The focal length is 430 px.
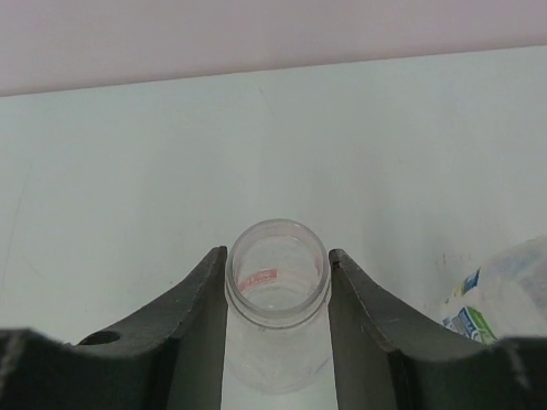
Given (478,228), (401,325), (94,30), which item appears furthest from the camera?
(94,30)

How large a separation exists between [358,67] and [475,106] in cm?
12.8

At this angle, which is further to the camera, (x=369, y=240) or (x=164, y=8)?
(x=164, y=8)

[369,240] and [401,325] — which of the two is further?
[369,240]

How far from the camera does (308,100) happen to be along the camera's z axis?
45.3 centimetres

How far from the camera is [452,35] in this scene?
45.9cm

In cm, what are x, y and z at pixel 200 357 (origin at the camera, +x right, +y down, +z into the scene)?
(-1.5, 3.2, 9.0)

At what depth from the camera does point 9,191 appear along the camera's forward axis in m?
0.43

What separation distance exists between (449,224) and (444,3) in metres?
0.22

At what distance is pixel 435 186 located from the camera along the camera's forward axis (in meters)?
0.40

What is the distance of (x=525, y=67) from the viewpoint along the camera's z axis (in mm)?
450

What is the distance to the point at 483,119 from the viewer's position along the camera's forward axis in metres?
0.42

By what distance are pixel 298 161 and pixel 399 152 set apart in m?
0.10

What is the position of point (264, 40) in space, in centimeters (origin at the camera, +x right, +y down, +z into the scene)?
(-1.0, -17.4, 45.6)

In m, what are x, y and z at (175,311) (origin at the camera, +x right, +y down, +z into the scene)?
(-0.021, 0.023, 0.092)

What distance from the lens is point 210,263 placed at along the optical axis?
0.420 feet

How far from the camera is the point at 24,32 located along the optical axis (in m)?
0.43

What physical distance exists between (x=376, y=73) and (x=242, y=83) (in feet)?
0.48

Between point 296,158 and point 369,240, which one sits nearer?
point 369,240

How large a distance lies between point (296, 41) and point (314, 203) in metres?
0.18

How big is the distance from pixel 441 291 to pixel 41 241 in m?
0.36

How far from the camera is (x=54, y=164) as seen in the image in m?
0.45

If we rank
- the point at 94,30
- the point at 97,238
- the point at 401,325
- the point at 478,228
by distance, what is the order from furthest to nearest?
1. the point at 94,30
2. the point at 97,238
3. the point at 478,228
4. the point at 401,325
